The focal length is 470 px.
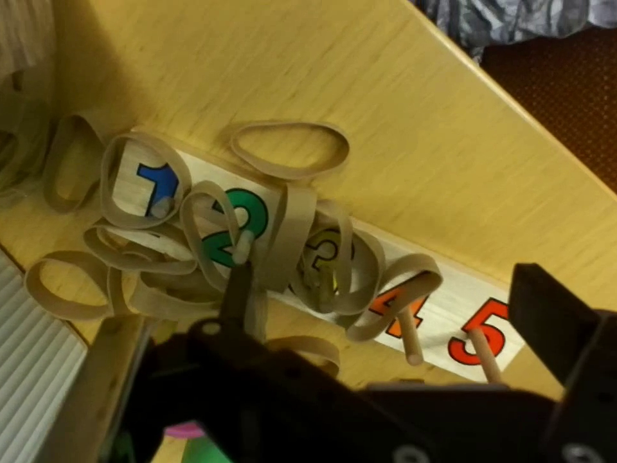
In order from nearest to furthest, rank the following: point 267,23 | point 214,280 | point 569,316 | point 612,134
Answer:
point 569,316 < point 267,23 < point 214,280 < point 612,134

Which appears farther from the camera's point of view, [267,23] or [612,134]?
[612,134]

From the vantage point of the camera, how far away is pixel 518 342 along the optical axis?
0.24 m

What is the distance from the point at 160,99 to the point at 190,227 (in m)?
0.06

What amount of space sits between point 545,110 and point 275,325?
0.802 ft

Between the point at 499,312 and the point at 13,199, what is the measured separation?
0.25m

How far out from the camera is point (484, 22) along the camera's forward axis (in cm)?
30.3

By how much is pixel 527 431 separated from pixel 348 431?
0.03 m

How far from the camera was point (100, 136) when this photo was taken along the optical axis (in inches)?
8.27

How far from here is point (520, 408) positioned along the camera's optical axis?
0.292 ft

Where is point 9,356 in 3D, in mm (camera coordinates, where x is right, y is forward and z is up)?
(-144, 224, -60)

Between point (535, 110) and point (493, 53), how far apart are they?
0.06 meters

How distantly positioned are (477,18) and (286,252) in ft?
0.70

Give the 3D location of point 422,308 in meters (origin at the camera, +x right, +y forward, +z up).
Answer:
(0.058, 0.240, -0.039)

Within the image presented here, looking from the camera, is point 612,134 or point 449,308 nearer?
point 449,308

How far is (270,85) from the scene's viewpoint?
20.9 cm

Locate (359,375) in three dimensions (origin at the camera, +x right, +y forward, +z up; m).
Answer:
(0.029, 0.272, -0.083)

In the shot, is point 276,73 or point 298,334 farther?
point 298,334

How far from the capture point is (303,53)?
20.3 cm

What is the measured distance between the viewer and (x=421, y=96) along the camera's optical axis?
0.21 m

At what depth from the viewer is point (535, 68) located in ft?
1.11

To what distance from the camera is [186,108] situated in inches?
8.49

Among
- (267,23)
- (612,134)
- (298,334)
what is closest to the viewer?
(267,23)
